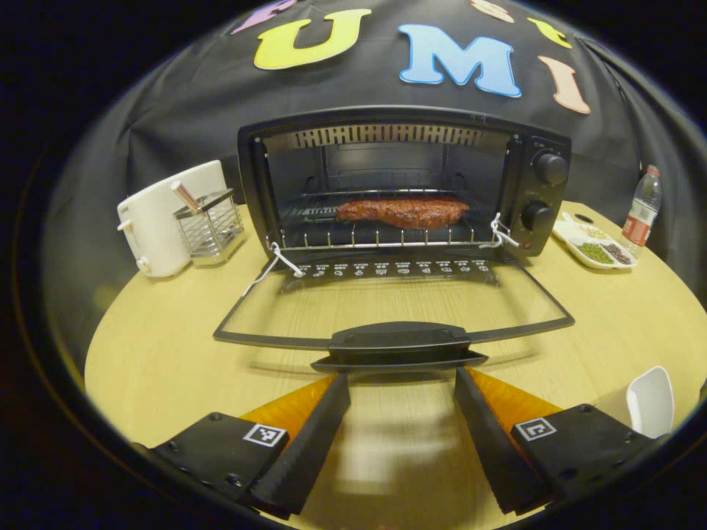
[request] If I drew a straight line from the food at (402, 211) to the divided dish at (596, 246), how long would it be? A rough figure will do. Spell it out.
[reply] Three hundred sixty-three millimetres
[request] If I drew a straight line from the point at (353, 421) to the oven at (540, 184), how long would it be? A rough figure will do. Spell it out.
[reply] Three hundred twelve millimetres
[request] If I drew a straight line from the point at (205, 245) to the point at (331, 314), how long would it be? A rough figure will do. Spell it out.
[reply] Two hundred sixty-two millimetres
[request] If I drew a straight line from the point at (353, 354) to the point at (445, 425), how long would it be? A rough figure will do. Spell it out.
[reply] Ninety-two millimetres
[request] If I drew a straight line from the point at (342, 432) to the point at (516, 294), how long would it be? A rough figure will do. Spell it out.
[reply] Two hundred thirty-two millimetres
